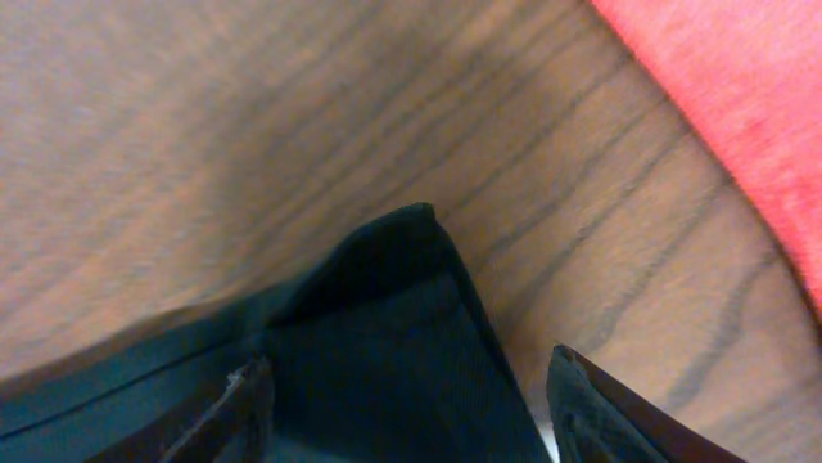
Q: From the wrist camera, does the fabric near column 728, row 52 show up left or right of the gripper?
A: right
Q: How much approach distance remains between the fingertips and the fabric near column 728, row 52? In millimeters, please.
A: 27 mm
